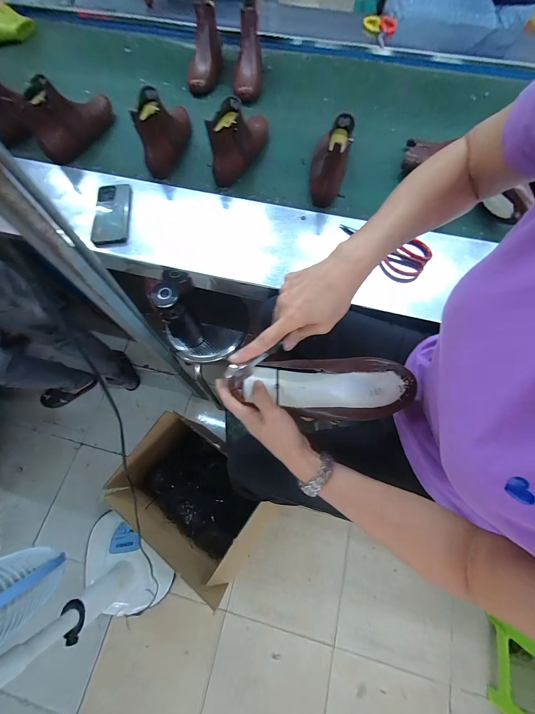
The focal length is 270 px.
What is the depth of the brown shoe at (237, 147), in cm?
68.2
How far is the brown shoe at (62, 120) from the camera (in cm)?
69.8
